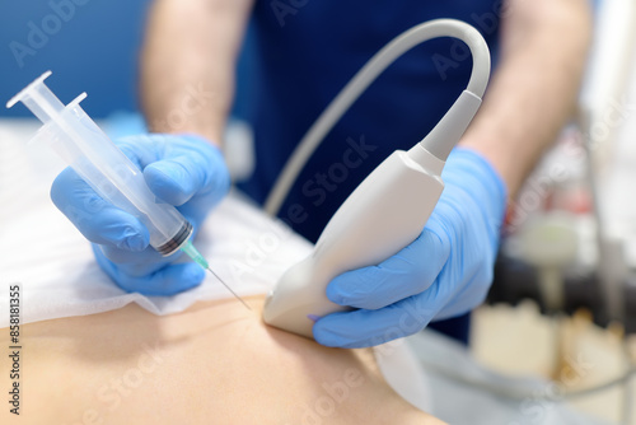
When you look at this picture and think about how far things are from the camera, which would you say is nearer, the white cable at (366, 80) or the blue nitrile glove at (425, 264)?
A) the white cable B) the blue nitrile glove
B
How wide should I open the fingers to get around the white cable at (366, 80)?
0.9 centimeters
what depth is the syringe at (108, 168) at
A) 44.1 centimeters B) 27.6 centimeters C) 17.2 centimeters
A
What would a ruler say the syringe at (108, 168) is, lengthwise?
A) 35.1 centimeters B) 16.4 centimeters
B
